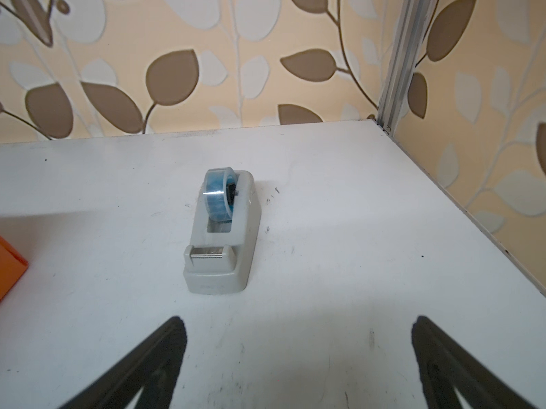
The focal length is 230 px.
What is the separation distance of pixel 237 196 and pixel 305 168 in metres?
0.148

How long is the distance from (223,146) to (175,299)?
10.10 inches

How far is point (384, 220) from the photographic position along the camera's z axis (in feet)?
0.852

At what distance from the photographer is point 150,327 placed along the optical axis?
19.7 centimetres

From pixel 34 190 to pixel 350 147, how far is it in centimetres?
45.8

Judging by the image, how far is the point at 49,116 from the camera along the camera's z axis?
1.501ft

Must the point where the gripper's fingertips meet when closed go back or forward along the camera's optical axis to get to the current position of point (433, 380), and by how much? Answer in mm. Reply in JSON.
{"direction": "back", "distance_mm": 19}

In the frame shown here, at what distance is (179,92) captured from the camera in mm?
444

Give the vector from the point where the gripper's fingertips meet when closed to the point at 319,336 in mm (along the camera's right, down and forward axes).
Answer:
(28, 49, 85)

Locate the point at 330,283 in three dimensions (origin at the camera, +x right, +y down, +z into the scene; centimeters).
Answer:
(5.4, 6.9, 20.9)

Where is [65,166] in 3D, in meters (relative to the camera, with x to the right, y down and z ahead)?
(-0.309, -0.055, 0.382)

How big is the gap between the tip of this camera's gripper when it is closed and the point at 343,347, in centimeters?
10.5

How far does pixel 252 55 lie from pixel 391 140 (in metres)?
0.291

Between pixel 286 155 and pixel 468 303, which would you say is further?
pixel 286 155

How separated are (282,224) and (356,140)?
0.237 meters

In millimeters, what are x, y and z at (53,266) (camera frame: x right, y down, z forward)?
(-208, 55, 246)

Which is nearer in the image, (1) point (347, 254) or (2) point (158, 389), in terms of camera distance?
(2) point (158, 389)

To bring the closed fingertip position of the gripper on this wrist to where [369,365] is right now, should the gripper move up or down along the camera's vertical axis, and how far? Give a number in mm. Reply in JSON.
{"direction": "down", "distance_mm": 62}

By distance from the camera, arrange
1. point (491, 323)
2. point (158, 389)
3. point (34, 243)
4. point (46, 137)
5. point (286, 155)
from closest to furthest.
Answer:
1. point (158, 389)
2. point (491, 323)
3. point (34, 243)
4. point (286, 155)
5. point (46, 137)

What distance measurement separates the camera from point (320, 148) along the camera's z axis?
38.5 centimetres

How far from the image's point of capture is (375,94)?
0.467 metres

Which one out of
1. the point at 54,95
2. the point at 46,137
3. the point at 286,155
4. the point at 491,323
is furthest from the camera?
the point at 46,137

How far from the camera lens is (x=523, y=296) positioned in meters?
0.185

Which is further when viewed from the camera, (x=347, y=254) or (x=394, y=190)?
(x=394, y=190)

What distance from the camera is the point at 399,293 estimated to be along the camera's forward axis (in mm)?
197

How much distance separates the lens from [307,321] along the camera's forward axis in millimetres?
188

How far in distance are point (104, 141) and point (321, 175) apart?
1.268 ft
